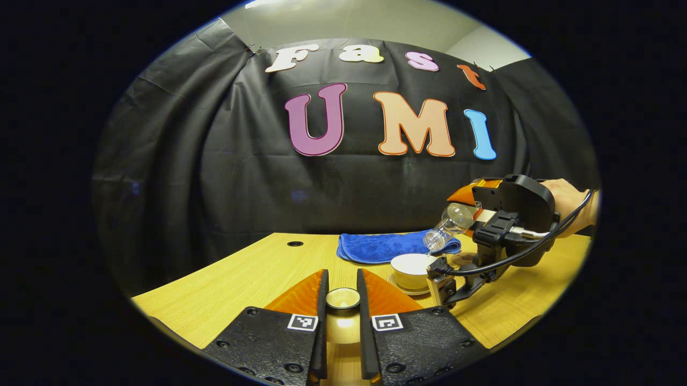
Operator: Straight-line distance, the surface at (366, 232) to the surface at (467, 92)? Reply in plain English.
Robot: About 103.7 cm apart.
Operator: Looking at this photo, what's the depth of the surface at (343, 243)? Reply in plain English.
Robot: Somewhere near 46.2 cm.
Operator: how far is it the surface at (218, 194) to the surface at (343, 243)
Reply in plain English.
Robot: It comes to 52.7 cm.
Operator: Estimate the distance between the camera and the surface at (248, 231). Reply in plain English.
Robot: The camera is 62.9 cm from the surface at (248, 231).
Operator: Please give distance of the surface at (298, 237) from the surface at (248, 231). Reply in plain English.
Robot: That's roughly 23.0 cm.
